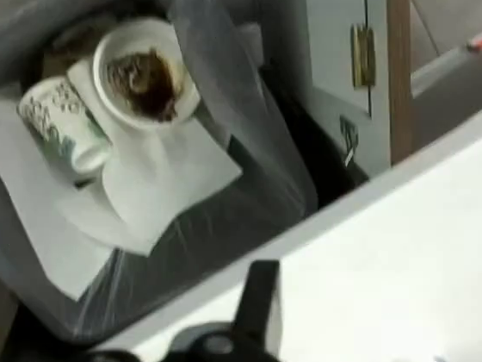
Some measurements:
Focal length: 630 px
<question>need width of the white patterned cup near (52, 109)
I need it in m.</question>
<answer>0.076 m</answer>
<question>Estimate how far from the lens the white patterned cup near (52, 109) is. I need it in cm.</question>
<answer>85.9 cm</answer>
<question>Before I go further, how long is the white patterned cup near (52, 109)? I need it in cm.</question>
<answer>14.1 cm</answer>
